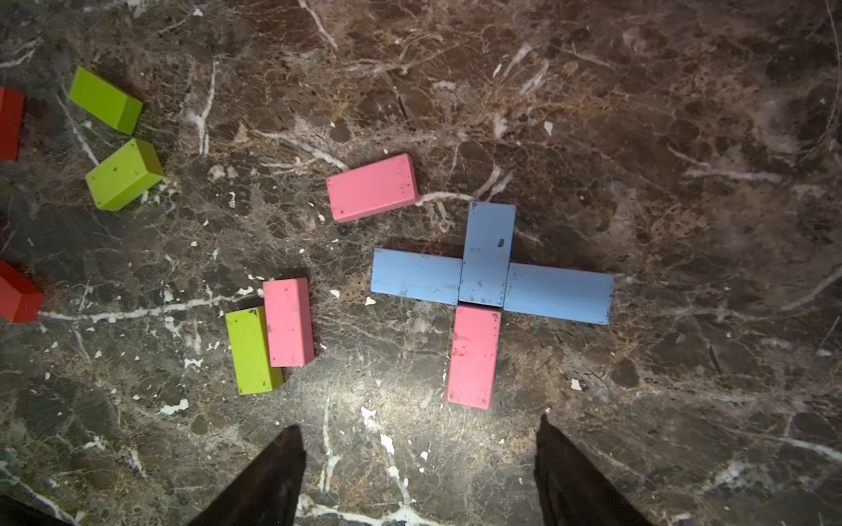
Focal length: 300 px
Query: In a mirrored, selfie-style preview of this shot, which way from the lime green block at pixel (103, 99) is the pink block at pixel (375, 189): right or left?
A) right
B) left
Result: B)
Query: If the image were rotated 180 degrees in its own plane, which side of the lime green block at pixel (103, 99) would the pink block at pixel (375, 189) be on, left or right?
A) right
B) left
Result: B)
